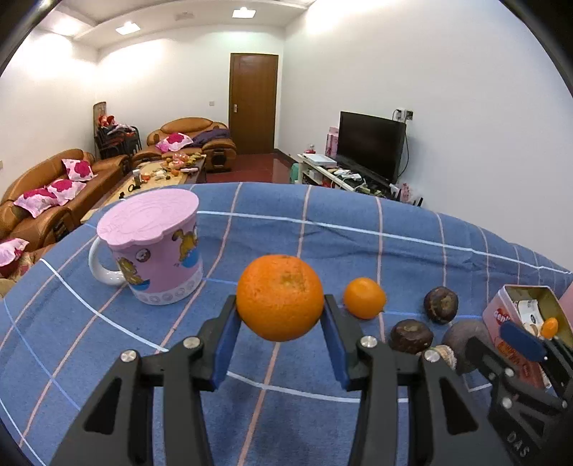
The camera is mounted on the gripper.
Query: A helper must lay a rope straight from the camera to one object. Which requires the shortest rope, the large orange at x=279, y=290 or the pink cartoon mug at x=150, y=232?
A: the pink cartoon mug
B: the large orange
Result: B
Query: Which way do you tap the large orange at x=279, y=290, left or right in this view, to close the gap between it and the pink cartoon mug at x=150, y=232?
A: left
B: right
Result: A
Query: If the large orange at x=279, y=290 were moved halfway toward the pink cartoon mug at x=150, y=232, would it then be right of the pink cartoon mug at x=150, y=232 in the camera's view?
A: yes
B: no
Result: A
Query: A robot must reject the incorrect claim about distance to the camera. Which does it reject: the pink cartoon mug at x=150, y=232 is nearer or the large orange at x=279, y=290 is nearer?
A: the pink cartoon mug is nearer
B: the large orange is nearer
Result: A
